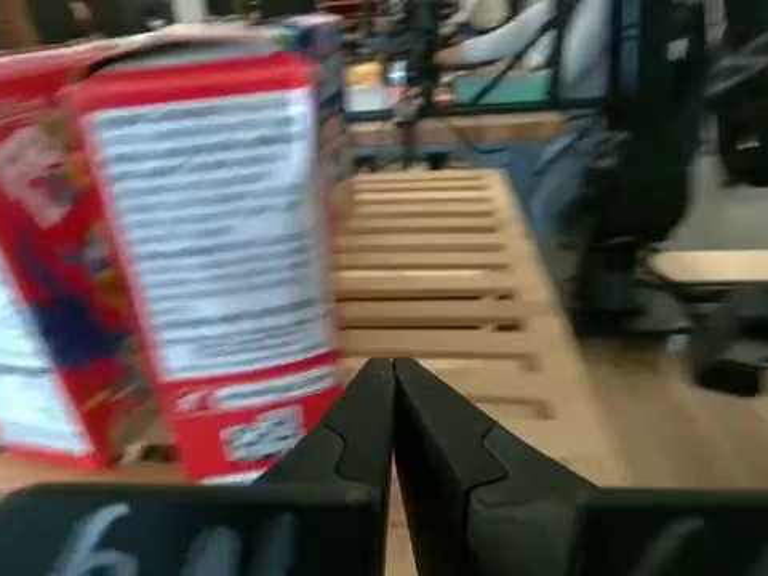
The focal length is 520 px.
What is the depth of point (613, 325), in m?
0.47
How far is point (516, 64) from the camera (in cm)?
153.2
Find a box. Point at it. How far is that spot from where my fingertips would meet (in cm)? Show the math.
Where the fingertips would meet: at (397, 383), depth ~ 11.0 cm
Box: at (197, 104), depth ~ 9.5 cm
Forward = object depth - fingertip depth = 9.5 - 11.0 = -1.5 cm
Right of the fingertips ~ -3.8 cm
Down from the fingertips ~ -5.4 cm
Total distance = sqrt(forward**2 + right**2 + down**2) = sqrt((-1.5)**2 + (-3.8)**2 + (-5.4)**2) = 6.8 cm
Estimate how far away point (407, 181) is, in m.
0.41
